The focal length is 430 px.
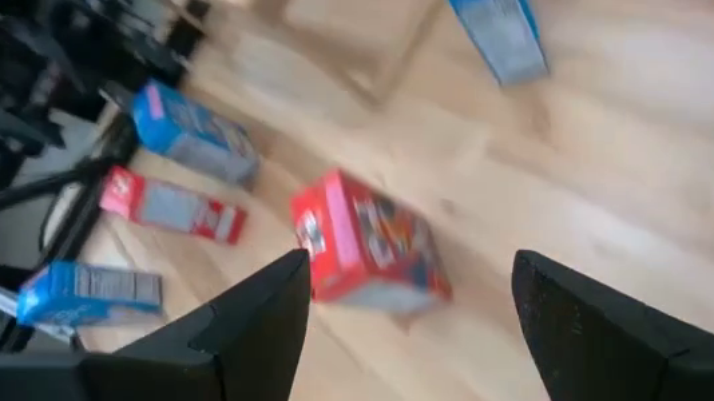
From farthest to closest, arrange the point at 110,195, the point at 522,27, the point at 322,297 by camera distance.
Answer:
1. the point at 110,195
2. the point at 522,27
3. the point at 322,297

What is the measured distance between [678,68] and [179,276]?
0.52m

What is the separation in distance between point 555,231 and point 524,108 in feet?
0.33

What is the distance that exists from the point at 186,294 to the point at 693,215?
479 millimetres

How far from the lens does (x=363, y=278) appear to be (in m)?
0.25

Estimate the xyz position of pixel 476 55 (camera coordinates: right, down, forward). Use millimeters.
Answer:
(105, -127, 375)

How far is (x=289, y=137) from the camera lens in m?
0.48

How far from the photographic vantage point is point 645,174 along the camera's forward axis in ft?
0.90

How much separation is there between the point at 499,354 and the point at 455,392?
4.2cm

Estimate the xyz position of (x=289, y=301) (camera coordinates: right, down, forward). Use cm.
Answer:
(-1.3, 2.0, 8.7)

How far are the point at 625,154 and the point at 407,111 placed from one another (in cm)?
18.4

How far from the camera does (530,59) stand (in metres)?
0.32

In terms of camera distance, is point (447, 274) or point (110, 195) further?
point (110, 195)

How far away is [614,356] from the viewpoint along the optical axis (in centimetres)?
6.7

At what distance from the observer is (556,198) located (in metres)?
0.30

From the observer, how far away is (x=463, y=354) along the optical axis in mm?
307

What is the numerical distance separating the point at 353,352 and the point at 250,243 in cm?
17.3

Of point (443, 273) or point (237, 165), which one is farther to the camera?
point (237, 165)

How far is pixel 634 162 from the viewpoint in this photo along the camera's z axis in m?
0.28

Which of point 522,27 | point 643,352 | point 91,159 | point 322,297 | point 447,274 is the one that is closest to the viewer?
point 643,352

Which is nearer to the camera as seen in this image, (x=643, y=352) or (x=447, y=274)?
(x=643, y=352)

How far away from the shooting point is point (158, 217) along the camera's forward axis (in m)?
0.41

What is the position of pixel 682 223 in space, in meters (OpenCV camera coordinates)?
(0.199, 0.014, 0.256)
